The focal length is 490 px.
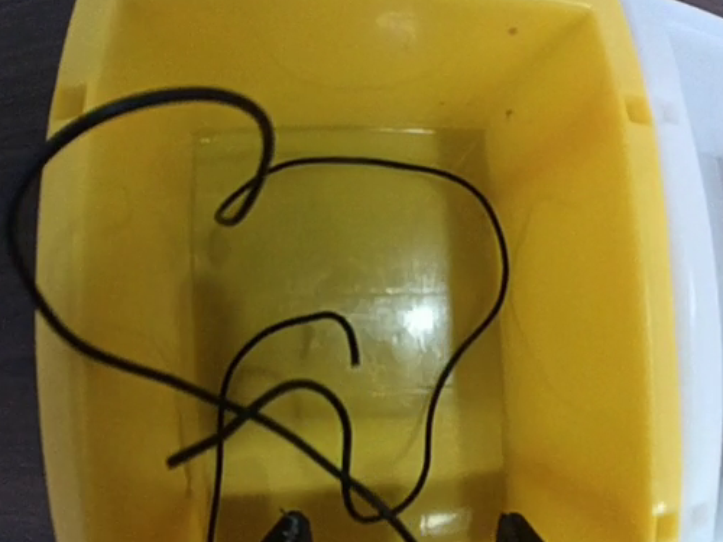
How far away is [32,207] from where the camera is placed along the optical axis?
14.6 cm

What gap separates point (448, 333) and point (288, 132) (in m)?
0.084

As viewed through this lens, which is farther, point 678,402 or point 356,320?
point 356,320

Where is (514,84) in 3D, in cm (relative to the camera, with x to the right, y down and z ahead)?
(4.3, -5.3, 12.7)

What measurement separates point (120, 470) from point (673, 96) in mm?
141

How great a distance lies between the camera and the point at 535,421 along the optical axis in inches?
5.14

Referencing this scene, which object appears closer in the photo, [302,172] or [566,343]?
[566,343]

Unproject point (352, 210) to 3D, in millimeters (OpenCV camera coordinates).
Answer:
(-3, -19, 155)

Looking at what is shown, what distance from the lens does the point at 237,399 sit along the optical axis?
0.145 m

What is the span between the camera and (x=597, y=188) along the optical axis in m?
0.097

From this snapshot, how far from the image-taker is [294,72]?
11.9 cm

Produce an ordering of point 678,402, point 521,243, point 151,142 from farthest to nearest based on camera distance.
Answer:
point 521,243
point 151,142
point 678,402

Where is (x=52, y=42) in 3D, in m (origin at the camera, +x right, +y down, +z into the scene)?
(-0.124, -0.091, 0.154)

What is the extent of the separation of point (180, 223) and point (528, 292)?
0.341 feet

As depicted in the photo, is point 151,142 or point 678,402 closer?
point 678,402

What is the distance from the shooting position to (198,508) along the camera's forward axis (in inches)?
5.16

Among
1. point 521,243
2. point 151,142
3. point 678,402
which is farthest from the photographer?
point 521,243

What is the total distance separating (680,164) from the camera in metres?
0.087

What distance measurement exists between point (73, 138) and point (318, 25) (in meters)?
0.057

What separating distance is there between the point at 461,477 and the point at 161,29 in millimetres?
154

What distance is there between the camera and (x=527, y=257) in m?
0.136

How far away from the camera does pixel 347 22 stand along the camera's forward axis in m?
0.098

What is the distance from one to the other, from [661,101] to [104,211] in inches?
4.59
